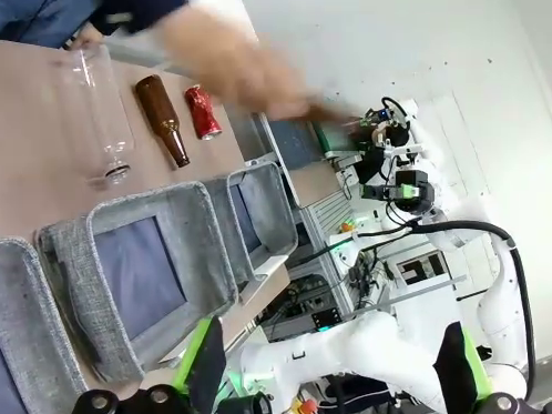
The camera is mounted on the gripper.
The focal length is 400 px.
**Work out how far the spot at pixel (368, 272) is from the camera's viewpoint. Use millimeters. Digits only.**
2410

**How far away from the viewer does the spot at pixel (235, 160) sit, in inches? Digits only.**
42.1

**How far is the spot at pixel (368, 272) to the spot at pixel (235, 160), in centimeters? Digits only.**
159.2

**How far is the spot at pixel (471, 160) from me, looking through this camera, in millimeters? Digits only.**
3009

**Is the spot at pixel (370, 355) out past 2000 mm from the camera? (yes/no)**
No

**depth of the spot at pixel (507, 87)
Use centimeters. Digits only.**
279.4

